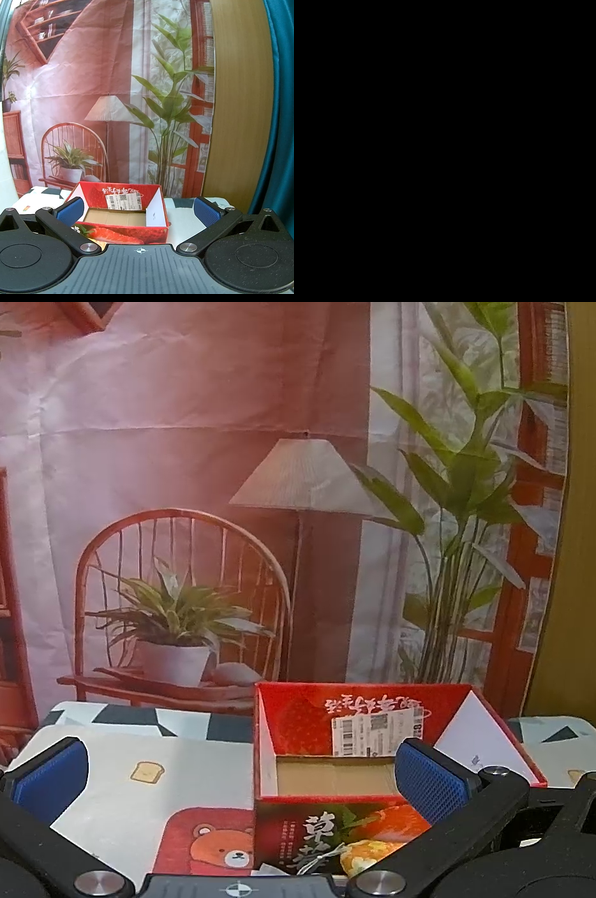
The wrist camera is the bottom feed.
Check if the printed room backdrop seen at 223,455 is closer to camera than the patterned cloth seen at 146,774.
no
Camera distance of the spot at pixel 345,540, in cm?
78.9 cm
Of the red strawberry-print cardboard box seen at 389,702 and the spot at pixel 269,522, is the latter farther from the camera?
yes
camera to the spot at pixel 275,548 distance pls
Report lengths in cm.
79.1 cm
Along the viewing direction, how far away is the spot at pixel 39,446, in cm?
71.3 cm
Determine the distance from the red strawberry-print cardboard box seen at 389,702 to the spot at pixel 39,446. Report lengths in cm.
70.4 cm
